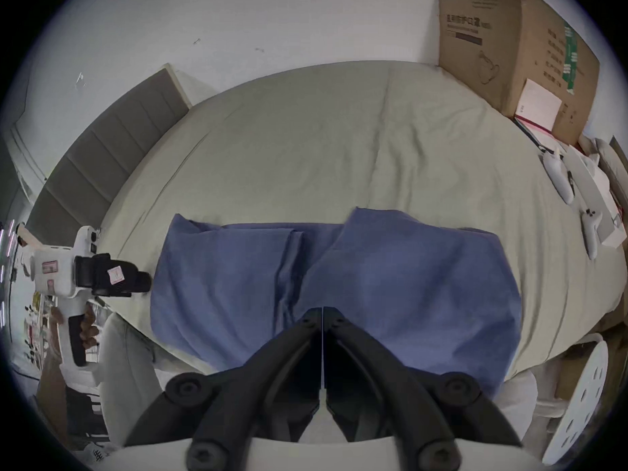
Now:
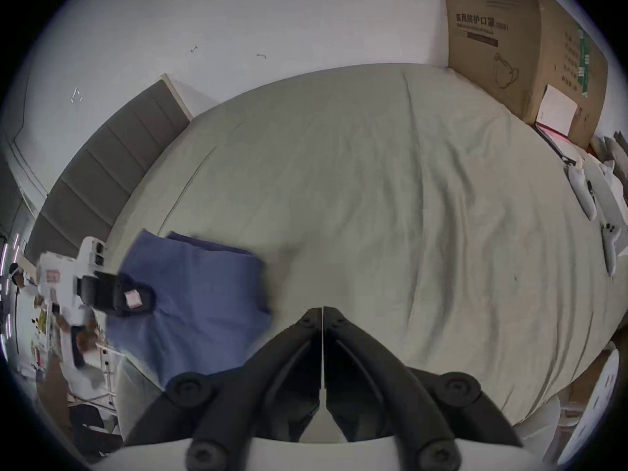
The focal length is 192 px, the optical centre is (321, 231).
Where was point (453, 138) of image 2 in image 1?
[418, 121]
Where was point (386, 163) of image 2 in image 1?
[350, 139]
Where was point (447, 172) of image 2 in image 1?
[403, 146]
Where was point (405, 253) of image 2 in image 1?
[352, 205]
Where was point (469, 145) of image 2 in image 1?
[433, 127]
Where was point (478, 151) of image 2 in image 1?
[441, 132]
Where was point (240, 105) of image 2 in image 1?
[236, 95]
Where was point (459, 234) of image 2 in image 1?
[406, 193]
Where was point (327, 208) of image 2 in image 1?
[293, 173]
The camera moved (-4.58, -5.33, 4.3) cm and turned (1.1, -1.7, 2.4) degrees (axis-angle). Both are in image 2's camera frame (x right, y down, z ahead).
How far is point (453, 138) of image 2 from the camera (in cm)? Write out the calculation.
Match in image 1: (418, 121)
Lens distortion: too large to triangulate
Depth by eye ≈ 27.2 cm
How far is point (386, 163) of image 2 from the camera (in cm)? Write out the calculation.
Match in image 1: (350, 139)
Lens distortion: too large to triangulate
Depth by eye ≈ 26.9 cm
